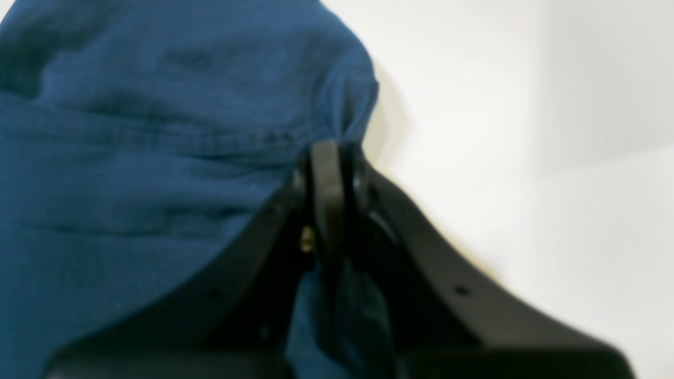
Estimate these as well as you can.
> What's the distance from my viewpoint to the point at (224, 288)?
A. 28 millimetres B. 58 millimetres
B.
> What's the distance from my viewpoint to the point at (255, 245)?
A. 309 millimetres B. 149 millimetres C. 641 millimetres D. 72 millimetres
D.
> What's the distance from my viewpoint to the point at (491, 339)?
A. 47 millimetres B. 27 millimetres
A.
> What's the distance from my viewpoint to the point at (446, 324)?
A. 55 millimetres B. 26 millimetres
A.
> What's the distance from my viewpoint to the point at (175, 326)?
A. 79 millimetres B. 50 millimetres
B.
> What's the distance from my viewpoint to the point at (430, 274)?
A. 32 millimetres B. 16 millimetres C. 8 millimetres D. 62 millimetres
D.
